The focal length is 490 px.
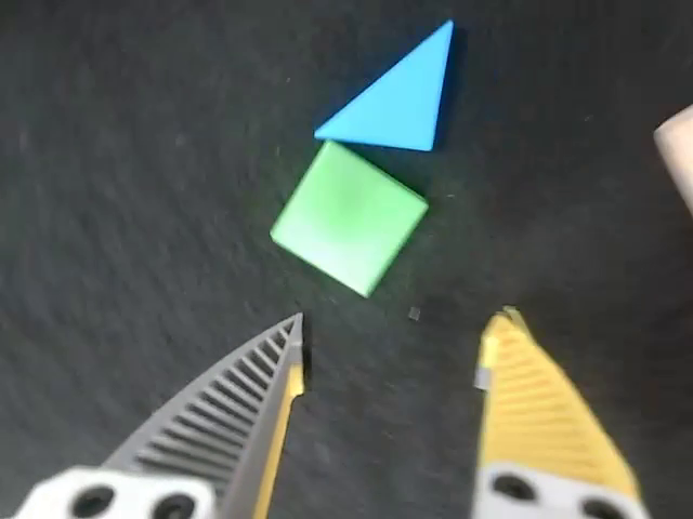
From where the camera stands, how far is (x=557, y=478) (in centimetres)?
7.4

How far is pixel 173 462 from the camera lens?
8.0cm

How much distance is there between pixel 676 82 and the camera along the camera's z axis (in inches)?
5.38

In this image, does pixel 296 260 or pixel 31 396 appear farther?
pixel 31 396

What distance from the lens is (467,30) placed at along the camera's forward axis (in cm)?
13.8

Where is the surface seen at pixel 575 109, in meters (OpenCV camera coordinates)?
(0.069, -0.041, 0.142)

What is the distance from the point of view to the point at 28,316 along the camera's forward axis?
179 millimetres

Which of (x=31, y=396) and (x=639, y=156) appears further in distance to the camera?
(x=31, y=396)

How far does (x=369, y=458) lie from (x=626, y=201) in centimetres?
12.5

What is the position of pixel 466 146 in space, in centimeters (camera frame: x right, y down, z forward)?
(3.9, -3.2, 14.7)

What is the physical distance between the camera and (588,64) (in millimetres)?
138

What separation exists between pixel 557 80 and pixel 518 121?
0.048 feet

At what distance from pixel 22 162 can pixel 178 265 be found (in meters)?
0.059

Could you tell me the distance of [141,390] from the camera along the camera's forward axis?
0.186 metres

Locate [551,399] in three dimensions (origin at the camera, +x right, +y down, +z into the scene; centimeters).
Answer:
(4.2, 2.8, 9.5)

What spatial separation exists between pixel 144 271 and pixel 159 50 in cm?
7.2

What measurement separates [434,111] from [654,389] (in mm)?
120

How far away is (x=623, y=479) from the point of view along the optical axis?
0.251ft

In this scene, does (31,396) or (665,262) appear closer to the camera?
(665,262)

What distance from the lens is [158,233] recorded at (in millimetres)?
164

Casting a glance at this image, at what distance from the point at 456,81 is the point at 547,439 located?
3.92 inches
